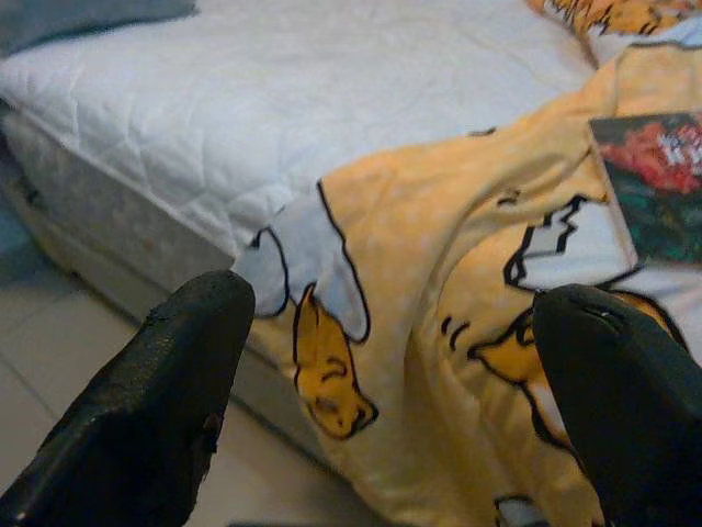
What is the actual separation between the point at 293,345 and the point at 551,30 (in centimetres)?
73.9

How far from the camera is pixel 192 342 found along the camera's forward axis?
0.071 m

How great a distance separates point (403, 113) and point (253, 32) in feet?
1.631

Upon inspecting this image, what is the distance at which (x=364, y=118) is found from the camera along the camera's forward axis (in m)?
0.579

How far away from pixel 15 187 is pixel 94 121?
0.525 meters

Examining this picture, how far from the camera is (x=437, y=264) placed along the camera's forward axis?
383 millimetres

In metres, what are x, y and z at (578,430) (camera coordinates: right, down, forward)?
(0.043, 0.032, 0.085)

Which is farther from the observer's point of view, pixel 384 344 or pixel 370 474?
pixel 370 474

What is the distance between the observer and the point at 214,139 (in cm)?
58.6

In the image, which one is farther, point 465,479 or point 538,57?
point 538,57

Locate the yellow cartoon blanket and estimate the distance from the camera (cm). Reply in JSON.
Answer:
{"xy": [439, 253], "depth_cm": 38.1}

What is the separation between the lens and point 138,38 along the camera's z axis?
2.953 feet

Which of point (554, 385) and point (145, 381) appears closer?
point (145, 381)

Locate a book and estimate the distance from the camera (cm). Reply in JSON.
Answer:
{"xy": [658, 181], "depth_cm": 37.4}

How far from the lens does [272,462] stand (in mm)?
860

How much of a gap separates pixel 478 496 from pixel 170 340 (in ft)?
1.506

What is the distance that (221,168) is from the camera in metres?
0.557

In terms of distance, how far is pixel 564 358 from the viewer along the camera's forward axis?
0.292 ft

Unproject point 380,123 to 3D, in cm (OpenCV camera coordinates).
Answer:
(3.3, -17.5, 56.5)

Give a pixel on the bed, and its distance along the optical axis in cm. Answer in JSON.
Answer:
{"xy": [275, 99], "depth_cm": 64.5}
